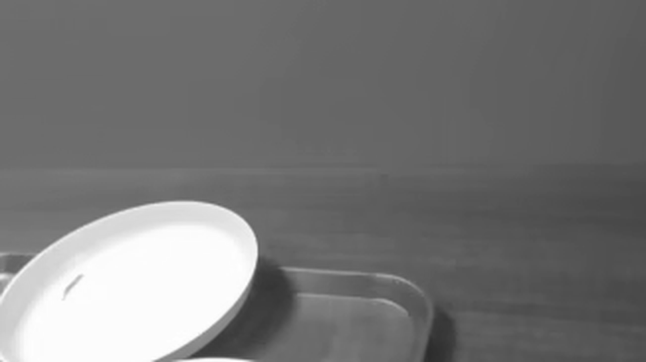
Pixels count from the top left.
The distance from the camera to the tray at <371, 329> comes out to 15.8 inches.
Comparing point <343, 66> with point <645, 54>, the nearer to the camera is point <645, 54>.
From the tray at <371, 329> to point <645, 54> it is 12.8 inches.
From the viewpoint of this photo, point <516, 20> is 20.9 inches away.
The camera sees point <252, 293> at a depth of 18.0 inches.
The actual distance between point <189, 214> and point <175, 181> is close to 6.9 inches.
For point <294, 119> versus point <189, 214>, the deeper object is point <294, 119>.
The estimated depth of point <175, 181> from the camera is 26.7 inches.
